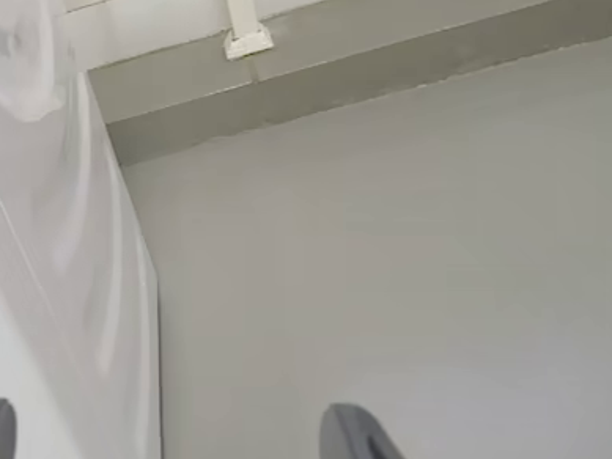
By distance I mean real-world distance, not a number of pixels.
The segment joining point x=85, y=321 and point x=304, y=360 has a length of 27.2 centimeters.
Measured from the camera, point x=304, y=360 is 71.2 centimeters away.
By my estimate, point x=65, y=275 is 46.3 centimeters from the camera.
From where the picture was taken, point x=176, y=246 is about 90.7 centimeters away.
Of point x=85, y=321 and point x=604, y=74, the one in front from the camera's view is point x=85, y=321.
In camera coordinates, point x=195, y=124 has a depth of 108.2 centimeters.
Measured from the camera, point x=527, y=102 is 103.3 centimeters away.
